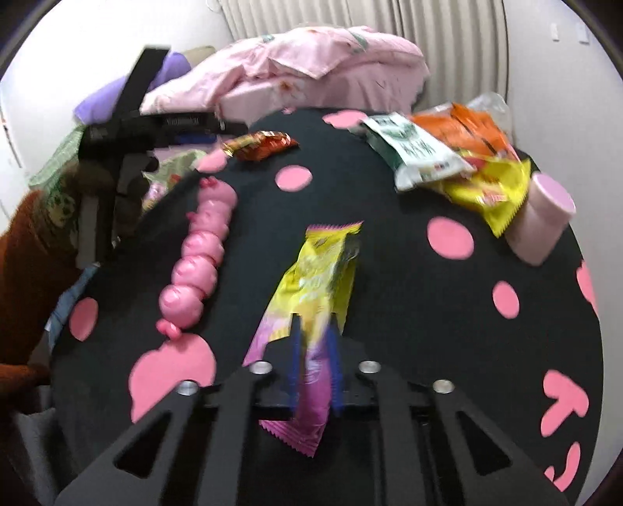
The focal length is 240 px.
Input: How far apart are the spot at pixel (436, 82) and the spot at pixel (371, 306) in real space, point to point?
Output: 219.8cm
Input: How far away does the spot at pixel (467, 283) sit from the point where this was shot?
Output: 14.7cm
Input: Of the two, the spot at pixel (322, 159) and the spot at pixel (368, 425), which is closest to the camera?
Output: The spot at pixel (368, 425)
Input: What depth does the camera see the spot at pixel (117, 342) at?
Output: 14.3cm
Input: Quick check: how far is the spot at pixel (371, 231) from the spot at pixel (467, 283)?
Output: 8.6cm
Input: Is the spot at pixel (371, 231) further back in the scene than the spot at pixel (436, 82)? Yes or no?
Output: No
